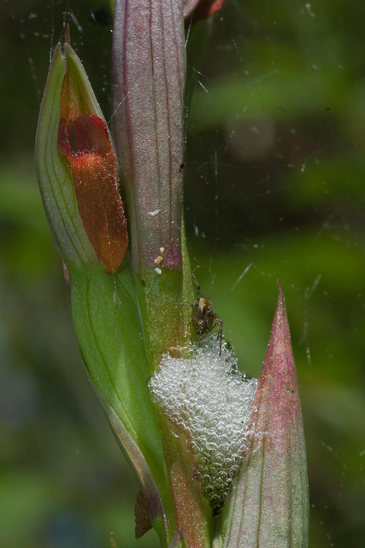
Along its longest axis, how long is the white foam mass? Measure in centimeters.
=> 1.7 cm
For my lab report, what is the width of the orchid flower bud located at (x=79, y=168)? Measure in centimeters.
=> 0.8 cm
Along the viewing direction, how far away is the white foam mass?
1: 16.2 cm
2: 8.0 cm
3: 32.7 cm
4: 66.0 cm
=> 2: 8.0 cm
